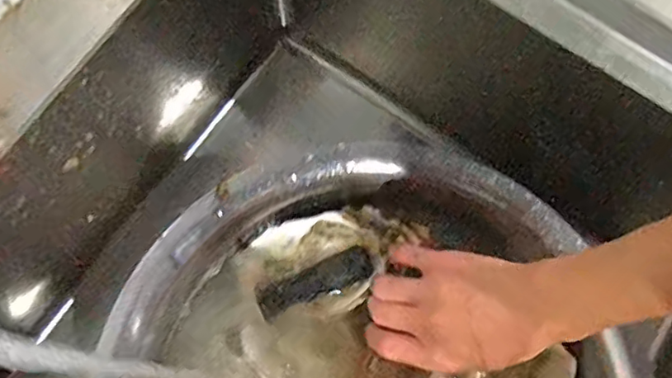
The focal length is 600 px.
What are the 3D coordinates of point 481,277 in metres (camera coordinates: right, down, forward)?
(0.101, 0.062, 0.416)

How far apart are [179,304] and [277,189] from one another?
0.12 m

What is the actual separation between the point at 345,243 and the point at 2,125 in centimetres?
27.3

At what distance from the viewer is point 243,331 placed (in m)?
0.51

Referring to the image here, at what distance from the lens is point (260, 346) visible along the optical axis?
507mm

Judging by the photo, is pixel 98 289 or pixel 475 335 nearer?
pixel 475 335

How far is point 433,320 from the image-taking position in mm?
420

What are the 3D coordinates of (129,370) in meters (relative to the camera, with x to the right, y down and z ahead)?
(-0.160, 0.141, 0.464)

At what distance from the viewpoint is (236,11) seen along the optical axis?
1.943 ft

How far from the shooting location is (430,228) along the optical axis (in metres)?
0.52

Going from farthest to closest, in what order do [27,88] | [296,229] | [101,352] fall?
[296,229] > [101,352] > [27,88]

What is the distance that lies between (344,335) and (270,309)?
6.7 centimetres

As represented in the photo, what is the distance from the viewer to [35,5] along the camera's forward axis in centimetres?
38.9

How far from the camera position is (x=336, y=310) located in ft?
1.69

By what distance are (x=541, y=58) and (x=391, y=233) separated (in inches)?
7.20

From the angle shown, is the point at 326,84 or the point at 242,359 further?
the point at 326,84

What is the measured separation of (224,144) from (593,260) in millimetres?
384

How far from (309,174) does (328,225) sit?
5.6 cm

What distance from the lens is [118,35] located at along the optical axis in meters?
0.56

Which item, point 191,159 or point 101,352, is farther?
point 191,159

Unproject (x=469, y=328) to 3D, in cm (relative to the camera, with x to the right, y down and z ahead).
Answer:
(9.2, 9.6, 41.4)

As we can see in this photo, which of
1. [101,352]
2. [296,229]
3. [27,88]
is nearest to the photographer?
[27,88]

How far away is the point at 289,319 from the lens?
0.52m
